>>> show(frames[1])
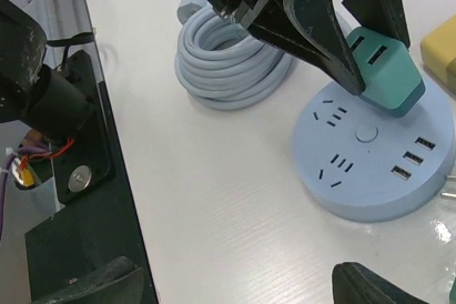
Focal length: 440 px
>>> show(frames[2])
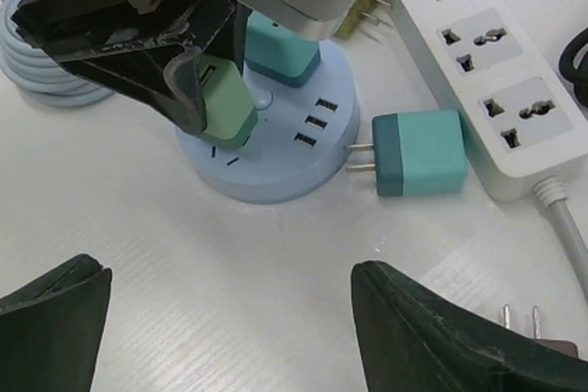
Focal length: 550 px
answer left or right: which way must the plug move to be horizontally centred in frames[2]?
Left
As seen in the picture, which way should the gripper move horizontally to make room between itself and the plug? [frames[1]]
Left
